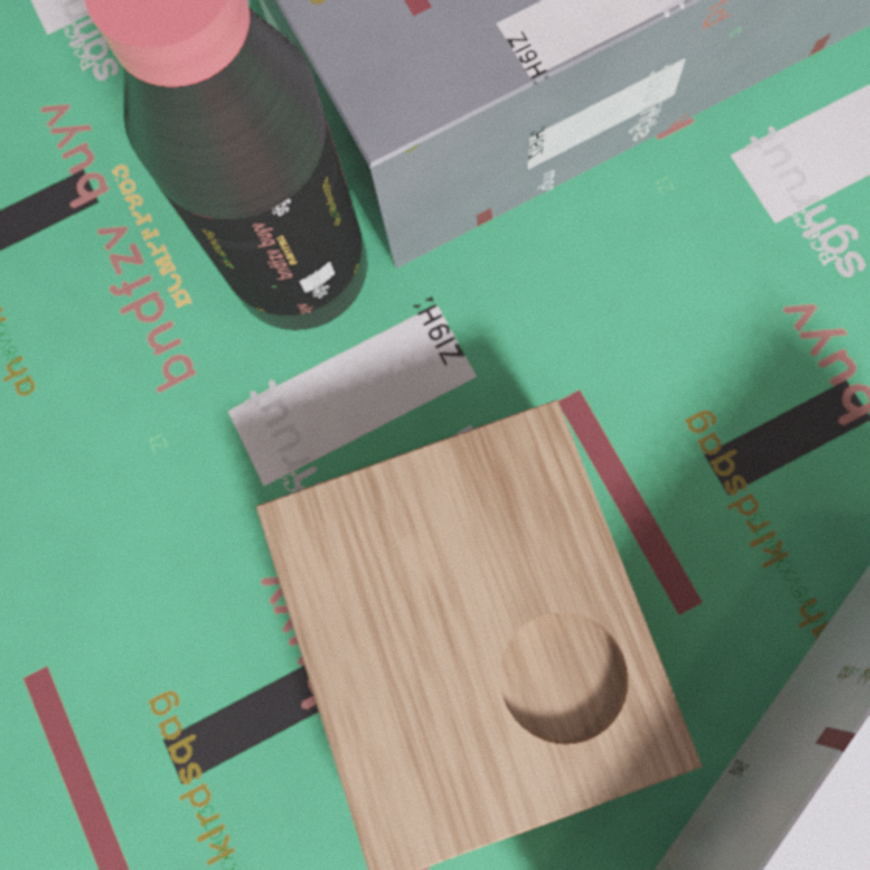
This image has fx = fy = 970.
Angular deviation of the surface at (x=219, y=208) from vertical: 0 degrees
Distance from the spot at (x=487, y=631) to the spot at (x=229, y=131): 14.2 centimetres
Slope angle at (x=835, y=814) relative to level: 0 degrees
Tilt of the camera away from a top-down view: 13 degrees
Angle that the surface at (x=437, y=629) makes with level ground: 0 degrees
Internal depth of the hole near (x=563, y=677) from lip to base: 0.8 centimetres
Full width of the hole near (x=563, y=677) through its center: 3.4 centimetres
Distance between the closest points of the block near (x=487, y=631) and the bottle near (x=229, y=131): 5.9 centimetres
